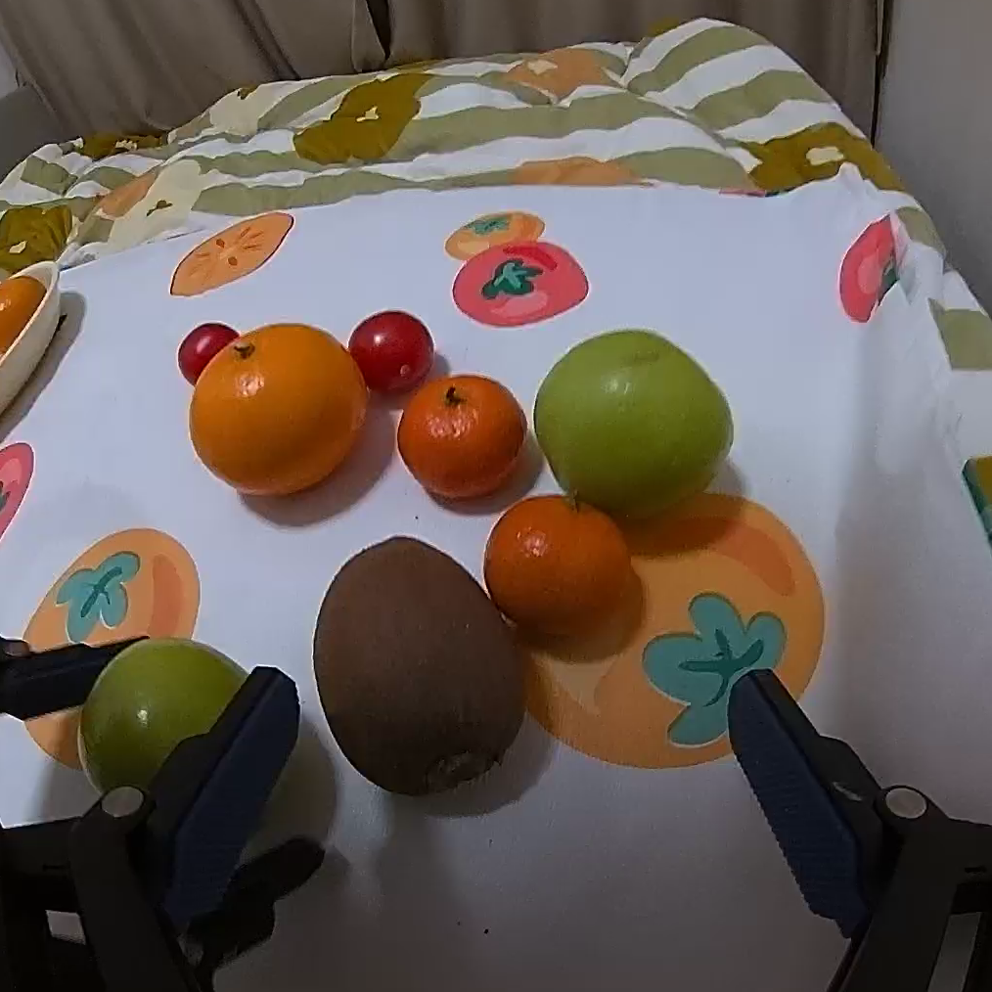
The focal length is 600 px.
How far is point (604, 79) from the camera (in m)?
0.832
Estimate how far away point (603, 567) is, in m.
0.140
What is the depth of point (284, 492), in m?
0.187
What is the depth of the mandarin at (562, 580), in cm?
14.7
